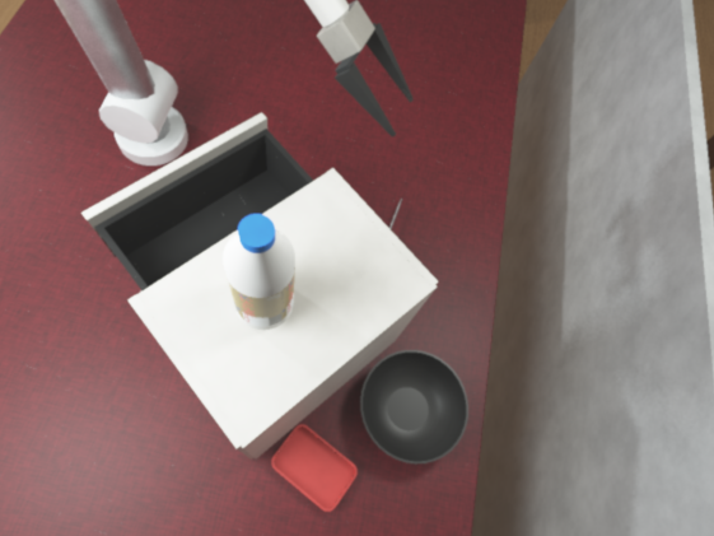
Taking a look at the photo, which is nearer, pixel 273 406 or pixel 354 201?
pixel 273 406

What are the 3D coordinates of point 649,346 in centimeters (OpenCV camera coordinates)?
(40.0, 10.8, 69.7)

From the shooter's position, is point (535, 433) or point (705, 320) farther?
point (535, 433)

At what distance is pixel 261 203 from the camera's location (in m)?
0.765

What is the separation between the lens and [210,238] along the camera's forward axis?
2.405ft

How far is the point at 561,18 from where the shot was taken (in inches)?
56.06

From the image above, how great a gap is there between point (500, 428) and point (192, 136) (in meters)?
0.893

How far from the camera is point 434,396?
819mm

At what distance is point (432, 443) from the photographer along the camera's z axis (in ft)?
2.557

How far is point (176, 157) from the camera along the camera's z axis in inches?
36.52

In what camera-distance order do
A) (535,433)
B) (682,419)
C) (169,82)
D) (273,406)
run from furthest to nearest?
(535,433) > (169,82) > (682,419) > (273,406)

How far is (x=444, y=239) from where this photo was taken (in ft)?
3.083

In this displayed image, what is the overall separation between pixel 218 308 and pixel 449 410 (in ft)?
1.367

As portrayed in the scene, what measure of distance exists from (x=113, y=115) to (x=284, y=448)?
1.918ft

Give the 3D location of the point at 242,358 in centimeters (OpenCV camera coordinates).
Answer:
(-12.4, 9.7, 55.4)

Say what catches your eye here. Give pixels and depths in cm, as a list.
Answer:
- bottle (260, 273): 44.0 cm
- bowl (414, 406): 81.2 cm
- tray (315, 467): 76.0 cm

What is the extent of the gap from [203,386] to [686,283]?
0.605 metres

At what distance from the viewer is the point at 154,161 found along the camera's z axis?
2.971 feet
